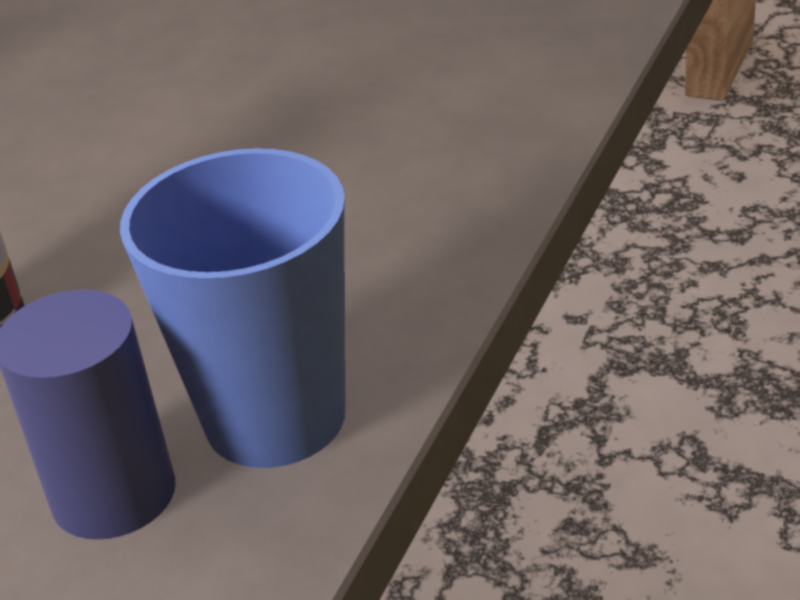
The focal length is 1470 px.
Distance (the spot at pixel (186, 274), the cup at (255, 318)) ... 1.1 inches.
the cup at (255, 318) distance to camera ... 18.6 inches.
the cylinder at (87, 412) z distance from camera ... 18.5 inches.
